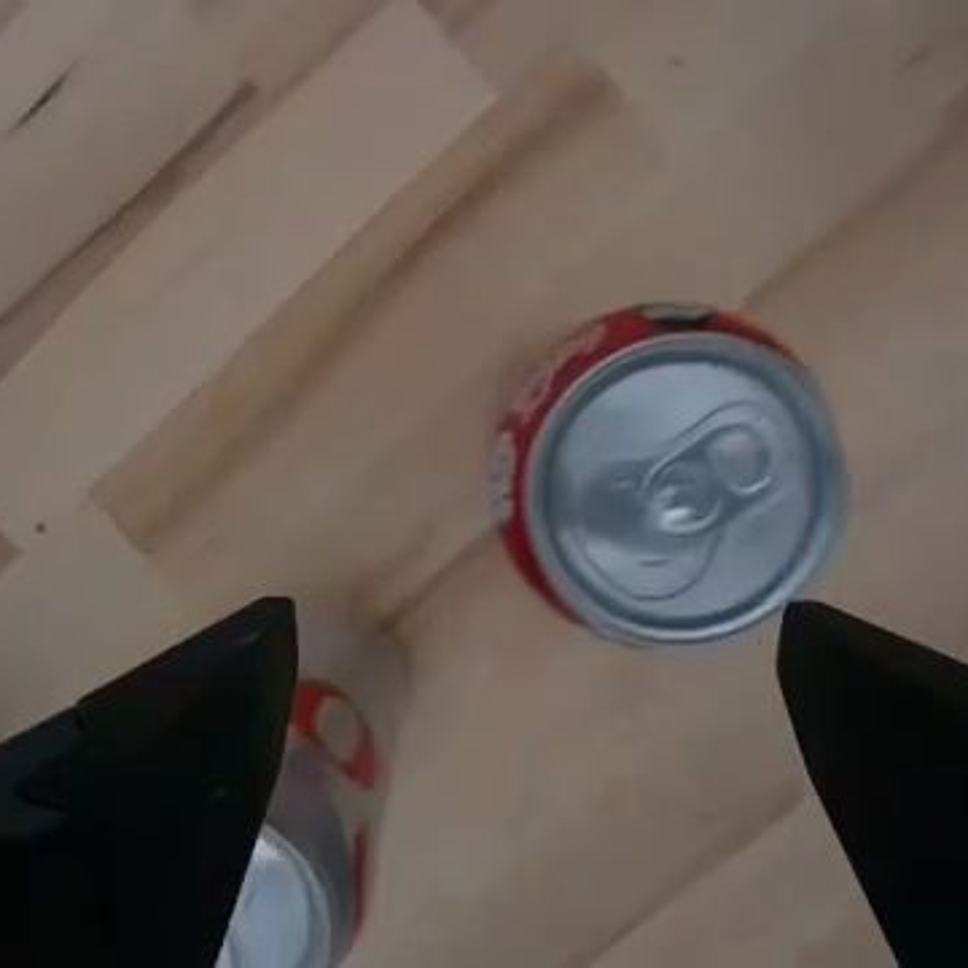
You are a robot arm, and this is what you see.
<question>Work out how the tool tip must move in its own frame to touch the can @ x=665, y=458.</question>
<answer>Right: 0.023 meters / up: 0.010 meters / forward: 0.044 meters</answer>
